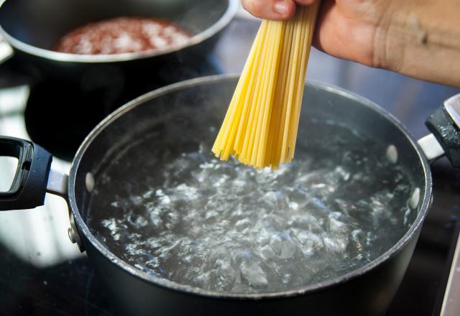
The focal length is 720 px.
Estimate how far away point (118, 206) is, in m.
0.548
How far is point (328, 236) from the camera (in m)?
0.514
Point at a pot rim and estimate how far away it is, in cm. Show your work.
Pixel: (249, 295)
Opposite edges: (68, 189), (428, 209)
Apparent size = sqrt((428 - 68)^2 + (209 - 189)^2) = 361 px
Actual size: about 21.6 cm
Depth = focal length * actual size / apparent size = 720 * 21.6 / 361 = 43.1 cm
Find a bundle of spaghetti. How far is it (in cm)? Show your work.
Pixel: (269, 95)
Opposite edges: (246, 164), (298, 7)
Apparent size = sqrt((298 - 246)^2 + (164 - 7)^2) = 165 px
Actual size: about 10.8 cm
Depth = focal length * actual size / apparent size = 720 * 10.8 / 165 = 47.1 cm
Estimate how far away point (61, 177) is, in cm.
47.9
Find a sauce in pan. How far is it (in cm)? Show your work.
Pixel: (122, 36)
Opposite edges: (54, 45), (187, 32)
Apparent size = sqrt((187 - 54)^2 + (45 - 32)^2) = 134 px
Actual size: about 13.7 cm
Depth = focal length * actual size / apparent size = 720 * 13.7 / 134 = 73.6 cm
